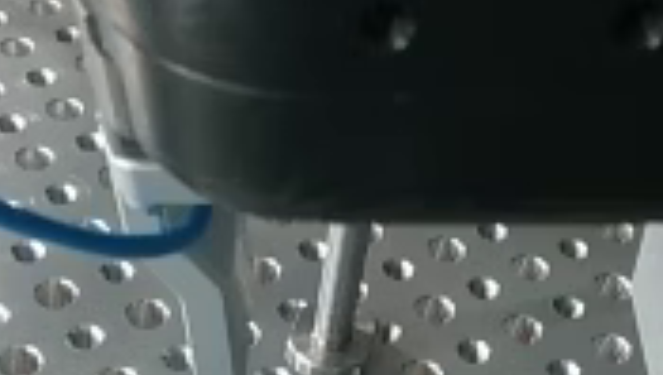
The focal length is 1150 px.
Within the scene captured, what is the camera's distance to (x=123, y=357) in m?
0.23

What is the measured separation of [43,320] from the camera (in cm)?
24.0

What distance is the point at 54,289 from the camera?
0.25 meters

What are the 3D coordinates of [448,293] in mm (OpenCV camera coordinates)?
(26, 24, 258)

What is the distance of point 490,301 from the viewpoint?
25.7 centimetres

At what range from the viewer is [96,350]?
9.27 inches

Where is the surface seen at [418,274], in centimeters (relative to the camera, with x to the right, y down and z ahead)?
(2.0, 2.0, 26.1)

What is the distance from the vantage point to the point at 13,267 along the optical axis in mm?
250

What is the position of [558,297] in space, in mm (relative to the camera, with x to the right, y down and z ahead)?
(52, 25, 260)

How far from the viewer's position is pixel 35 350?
23.4 centimetres

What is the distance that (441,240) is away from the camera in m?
0.27

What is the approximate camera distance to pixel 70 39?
0.31m
